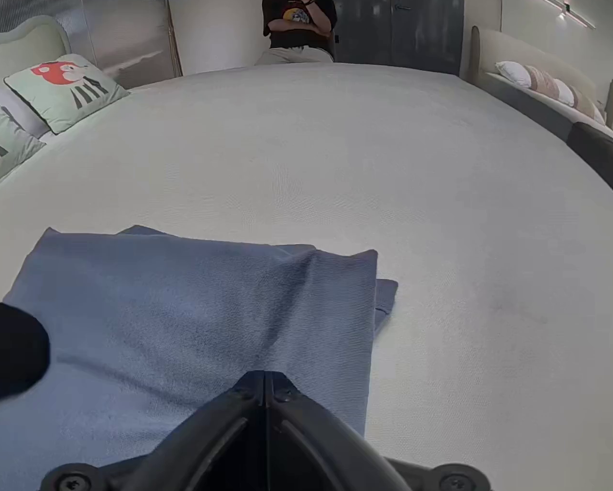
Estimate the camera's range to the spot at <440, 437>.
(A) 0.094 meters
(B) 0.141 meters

A

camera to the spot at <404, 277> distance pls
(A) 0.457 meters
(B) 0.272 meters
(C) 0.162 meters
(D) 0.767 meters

C

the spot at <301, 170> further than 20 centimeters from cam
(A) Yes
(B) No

A

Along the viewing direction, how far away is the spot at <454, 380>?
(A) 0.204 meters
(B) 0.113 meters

B

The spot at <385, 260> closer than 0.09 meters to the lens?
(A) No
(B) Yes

A

